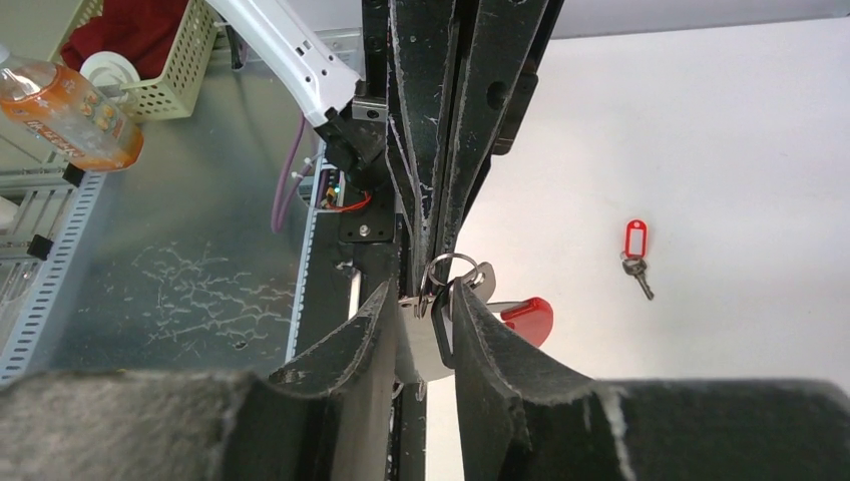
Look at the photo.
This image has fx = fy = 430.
Q: Moving sideways at a steady speed, the silver key at [635, 266] would exit the picture quickest by heading which way, left or right?
A: right
Q: Which half of the photo should I crop off to keep the silver key at [635, 266], left or right?
A: left
